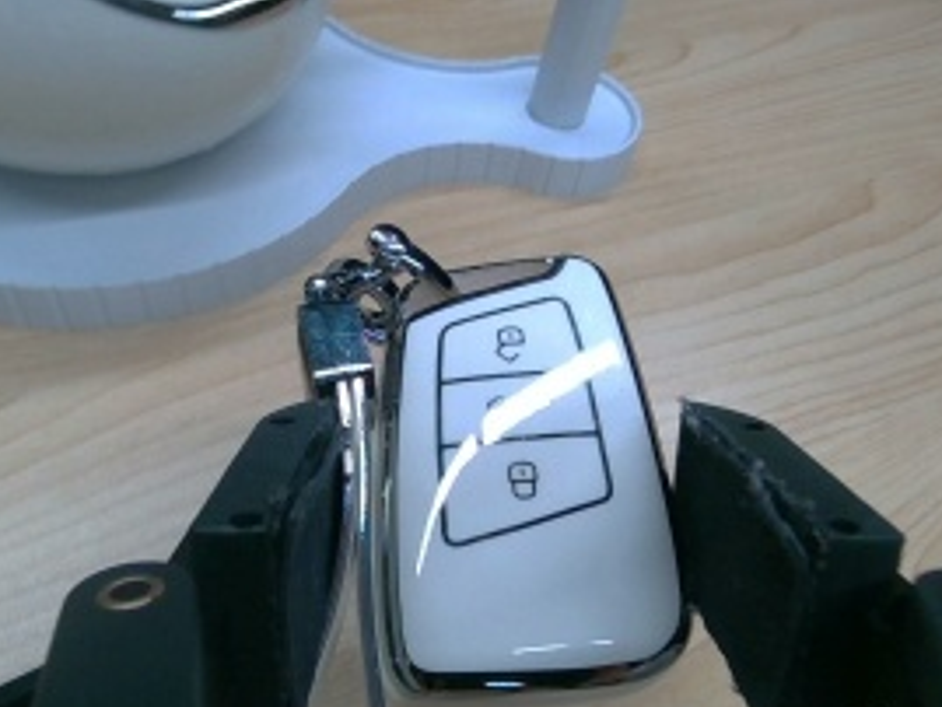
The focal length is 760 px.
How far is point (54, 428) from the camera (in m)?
0.182
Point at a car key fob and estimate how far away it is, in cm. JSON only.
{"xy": [530, 582], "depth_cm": 8.9}
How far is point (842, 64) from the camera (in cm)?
32.6
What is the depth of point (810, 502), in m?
0.075
